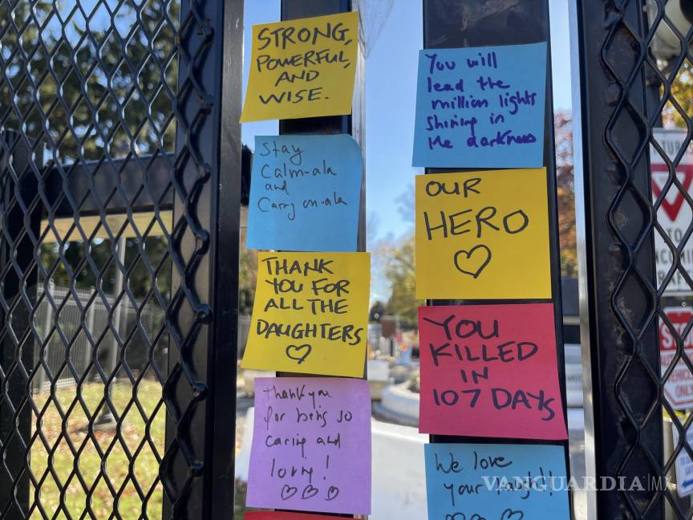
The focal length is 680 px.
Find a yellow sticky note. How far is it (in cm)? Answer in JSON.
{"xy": [482, 235], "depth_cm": 38.6}
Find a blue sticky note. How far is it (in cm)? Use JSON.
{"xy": [480, 107], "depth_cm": 39.4}
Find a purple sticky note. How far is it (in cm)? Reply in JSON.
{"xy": [312, 444], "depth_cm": 40.8}
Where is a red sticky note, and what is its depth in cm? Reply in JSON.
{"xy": [491, 371], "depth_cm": 37.8}
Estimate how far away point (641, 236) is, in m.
0.365
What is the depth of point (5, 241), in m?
0.494
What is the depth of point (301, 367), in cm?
40.4
